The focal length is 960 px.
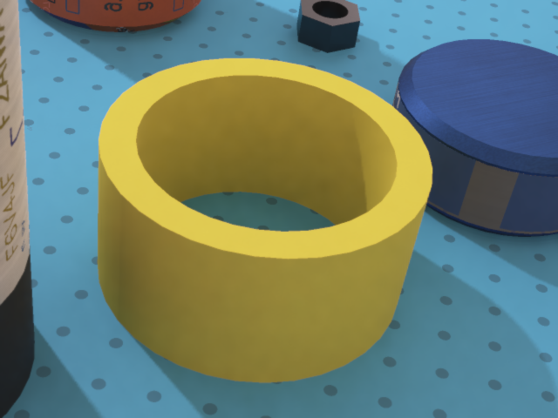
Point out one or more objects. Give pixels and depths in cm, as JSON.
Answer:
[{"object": "nut", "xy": [328, 24], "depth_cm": 41.2}]

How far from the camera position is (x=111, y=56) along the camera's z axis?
39.6cm

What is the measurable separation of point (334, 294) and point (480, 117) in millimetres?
107

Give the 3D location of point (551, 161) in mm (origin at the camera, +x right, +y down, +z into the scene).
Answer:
(90, -16, 316)

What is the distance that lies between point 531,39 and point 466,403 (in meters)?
0.23

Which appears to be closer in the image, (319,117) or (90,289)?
(90,289)

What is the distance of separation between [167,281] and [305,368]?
0.158 feet

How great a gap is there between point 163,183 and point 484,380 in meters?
0.12

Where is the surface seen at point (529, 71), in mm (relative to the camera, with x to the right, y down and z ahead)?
(94, -51, 359)

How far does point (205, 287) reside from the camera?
25.1 centimetres

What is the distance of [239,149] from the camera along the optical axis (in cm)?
32.5

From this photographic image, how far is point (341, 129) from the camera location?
1.016 feet

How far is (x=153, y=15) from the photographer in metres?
0.41

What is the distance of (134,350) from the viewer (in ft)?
0.90

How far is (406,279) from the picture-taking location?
31.3 cm

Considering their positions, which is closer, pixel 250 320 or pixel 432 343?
pixel 250 320

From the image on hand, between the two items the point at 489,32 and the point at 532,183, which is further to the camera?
the point at 489,32

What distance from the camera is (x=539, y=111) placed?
338 millimetres
